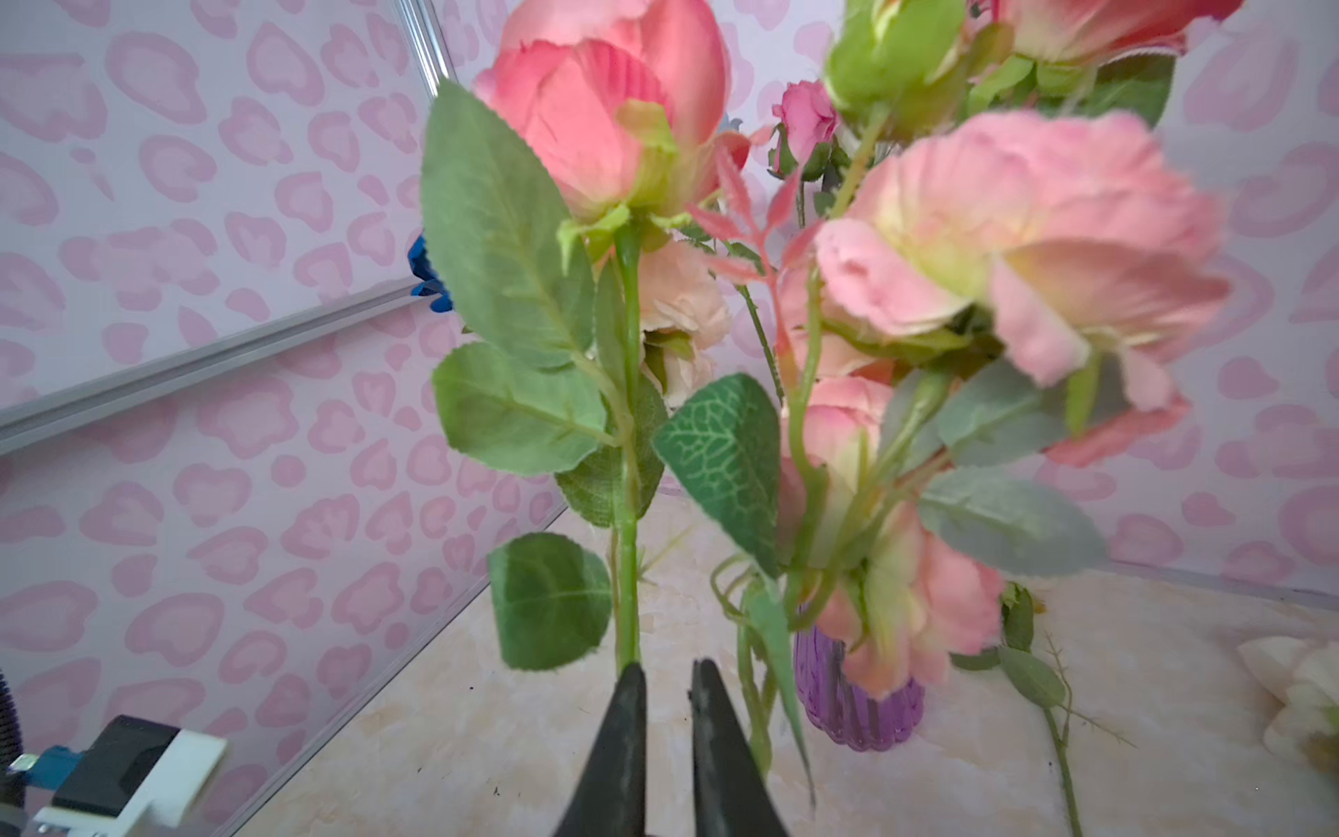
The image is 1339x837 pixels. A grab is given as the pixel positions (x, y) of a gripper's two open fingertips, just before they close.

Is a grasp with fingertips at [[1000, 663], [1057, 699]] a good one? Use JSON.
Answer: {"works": false, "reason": "too_narrow"}

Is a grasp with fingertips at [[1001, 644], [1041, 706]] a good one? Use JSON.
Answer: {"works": false, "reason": "slips"}

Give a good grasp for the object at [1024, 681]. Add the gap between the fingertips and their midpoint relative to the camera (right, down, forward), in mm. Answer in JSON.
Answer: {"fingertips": [[1015, 703], [1068, 679]], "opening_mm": 51, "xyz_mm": [312, 209, 386]}

